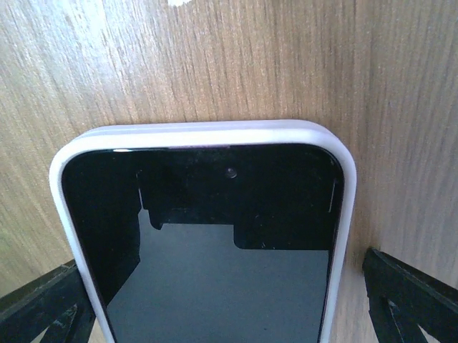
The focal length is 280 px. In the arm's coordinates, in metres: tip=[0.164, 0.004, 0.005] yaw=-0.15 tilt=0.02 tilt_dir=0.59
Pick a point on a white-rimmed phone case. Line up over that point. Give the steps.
White-rimmed phone case: pixel (119, 138)
Spot straight below the gripper: (231, 268)
Error right in the image ≈ -0.026 m
Error up in the image ≈ 0.051 m
Image right, in the arm's axes = (cos(yaw), sin(yaw)) = (cos(-0.15), sin(-0.15)) = (0.989, -0.149)
Image up, in the arm's axes = (-sin(yaw), cos(yaw)) = (0.149, 0.989)
Move = error right × image right + error up × image up = -0.026 × (0.989, -0.149) + 0.051 × (0.149, 0.989) = (-0.018, 0.054) m
New position = tip + move = (0.164, 0.004) + (-0.018, 0.054) = (0.146, 0.058) m
Length of the move = √((-0.018)² + 0.054²) = 0.057 m
Lined up to begin with (within 0.02 m)? 0.057 ≥ 0.02, so no
